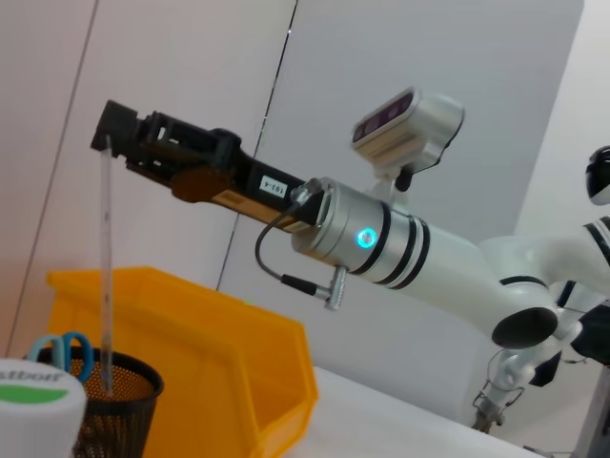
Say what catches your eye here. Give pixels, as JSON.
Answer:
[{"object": "thin clear ruler", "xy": [105, 278]}]

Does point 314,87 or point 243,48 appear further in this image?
point 314,87

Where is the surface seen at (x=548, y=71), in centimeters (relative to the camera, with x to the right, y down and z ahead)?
(33.2, -21.3, 78.0)

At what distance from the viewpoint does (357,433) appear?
24.96 inches

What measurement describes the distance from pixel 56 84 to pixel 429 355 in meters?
0.58

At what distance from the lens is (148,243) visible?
699 mm

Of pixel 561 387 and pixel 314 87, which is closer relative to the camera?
pixel 314 87

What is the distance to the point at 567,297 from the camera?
74.28 inches

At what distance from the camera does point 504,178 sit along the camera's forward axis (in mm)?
791

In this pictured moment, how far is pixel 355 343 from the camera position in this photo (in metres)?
0.85

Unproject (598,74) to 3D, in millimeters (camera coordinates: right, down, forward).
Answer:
(1230, -644, 2412)

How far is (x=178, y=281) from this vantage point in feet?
1.90

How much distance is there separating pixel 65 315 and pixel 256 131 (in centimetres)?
48.2

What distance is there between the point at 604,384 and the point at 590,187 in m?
0.67

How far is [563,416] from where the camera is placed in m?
2.52

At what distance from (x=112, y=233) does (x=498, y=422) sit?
1.62 m

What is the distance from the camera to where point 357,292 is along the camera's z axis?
33.49 inches

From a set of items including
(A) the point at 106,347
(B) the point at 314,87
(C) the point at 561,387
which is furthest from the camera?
(C) the point at 561,387
